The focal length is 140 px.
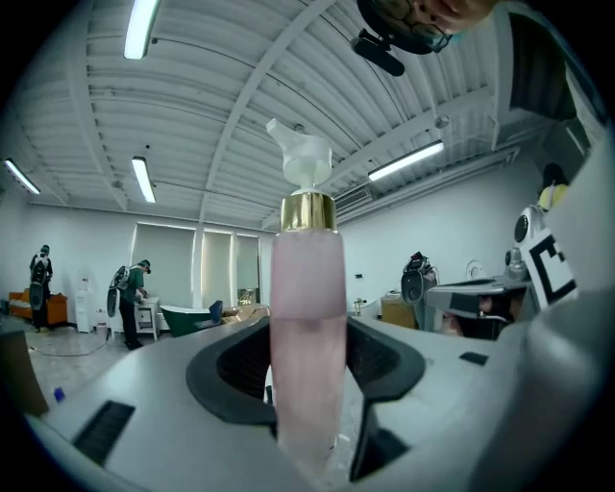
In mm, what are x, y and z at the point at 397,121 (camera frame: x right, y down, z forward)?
(1230, -1722, 1450)

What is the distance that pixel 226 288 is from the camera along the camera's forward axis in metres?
3.749

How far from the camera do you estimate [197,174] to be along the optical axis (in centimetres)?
204.0

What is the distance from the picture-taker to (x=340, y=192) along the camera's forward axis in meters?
3.229

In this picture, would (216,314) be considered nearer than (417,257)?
No

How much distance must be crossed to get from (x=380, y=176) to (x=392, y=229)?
151.5 cm

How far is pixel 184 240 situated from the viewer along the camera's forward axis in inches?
125.29

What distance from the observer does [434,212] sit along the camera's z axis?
2427mm

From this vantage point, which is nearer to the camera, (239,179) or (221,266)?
(239,179)

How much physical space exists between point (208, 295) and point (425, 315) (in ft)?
15.574

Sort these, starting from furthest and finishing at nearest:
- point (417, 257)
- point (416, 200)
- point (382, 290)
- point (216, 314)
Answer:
point (382, 290)
point (416, 200)
point (216, 314)
point (417, 257)

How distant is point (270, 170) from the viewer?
7.673 feet

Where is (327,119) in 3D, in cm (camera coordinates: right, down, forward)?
(24.0, -160.5, 149.3)

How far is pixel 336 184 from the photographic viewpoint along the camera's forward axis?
2.931m

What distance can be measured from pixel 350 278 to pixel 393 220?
189.5 centimetres

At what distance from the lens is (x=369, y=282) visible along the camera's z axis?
346.3 centimetres

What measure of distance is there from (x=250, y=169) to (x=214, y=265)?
286.6cm
